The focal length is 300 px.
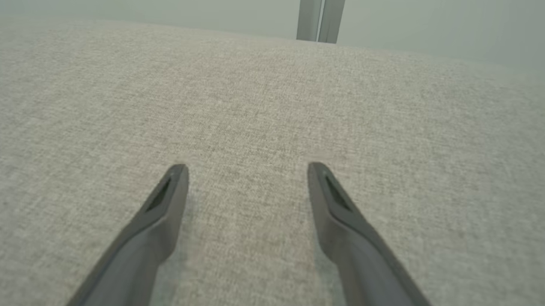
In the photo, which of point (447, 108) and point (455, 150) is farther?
point (447, 108)

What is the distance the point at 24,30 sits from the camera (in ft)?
0.78

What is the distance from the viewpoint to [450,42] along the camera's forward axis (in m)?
0.51

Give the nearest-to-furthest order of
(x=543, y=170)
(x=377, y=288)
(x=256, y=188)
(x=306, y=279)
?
(x=377, y=288), (x=306, y=279), (x=256, y=188), (x=543, y=170)

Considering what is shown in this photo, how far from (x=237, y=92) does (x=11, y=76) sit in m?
0.15

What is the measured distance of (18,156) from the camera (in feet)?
0.39

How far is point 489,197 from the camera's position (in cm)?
12.5

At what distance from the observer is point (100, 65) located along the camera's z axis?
0.19 meters

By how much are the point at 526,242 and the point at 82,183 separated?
167 mm

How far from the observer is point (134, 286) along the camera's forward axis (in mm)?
65

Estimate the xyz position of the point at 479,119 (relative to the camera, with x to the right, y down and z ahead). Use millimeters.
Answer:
(109, -18, 167)

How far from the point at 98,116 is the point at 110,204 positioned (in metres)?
0.06

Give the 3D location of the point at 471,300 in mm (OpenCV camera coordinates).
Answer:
(60, 44, 95)

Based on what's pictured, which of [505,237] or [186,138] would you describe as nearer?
[505,237]

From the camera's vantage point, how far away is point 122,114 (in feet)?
0.48

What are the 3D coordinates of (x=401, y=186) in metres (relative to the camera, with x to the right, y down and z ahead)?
(0.051, 0.013, 0.125)

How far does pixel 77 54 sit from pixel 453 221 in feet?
0.80

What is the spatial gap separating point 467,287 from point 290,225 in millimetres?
57

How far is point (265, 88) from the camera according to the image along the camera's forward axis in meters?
0.17

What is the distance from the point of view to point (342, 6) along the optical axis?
0.52m

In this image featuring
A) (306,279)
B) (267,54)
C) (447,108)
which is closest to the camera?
(306,279)

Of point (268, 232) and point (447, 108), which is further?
point (447, 108)

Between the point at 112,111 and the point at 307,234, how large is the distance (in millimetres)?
117
